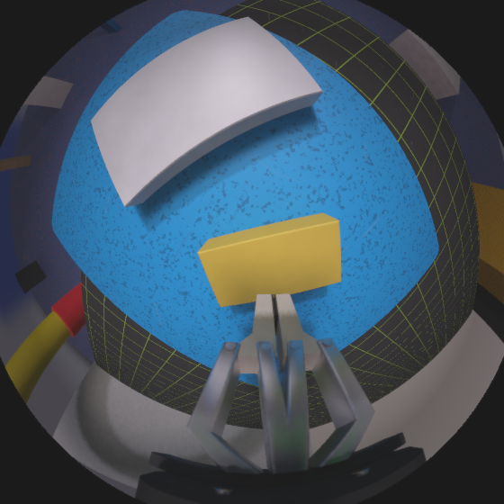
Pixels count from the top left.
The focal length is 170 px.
Up/down to aim the jaws at the box at (196, 103) (camera frame) ... up
TCP centering move for the spot at (185, 121) (cm; count left and up as positive) ... 5.1, 11.4
the box at (196, 103) L-R distance from jaws (cm; positive means left) ... 4.5
horizontal and vertical fingertip correction for the spot at (422, 302) (cm; use signs: + is left and up) ... -23.4, -5.2
vertical aim offset for the box at (274, 259), gripper frame (cm; positive means up) ... 3.2
fingertip distance (the spot at (267, 60)) (cm) ... 15.7
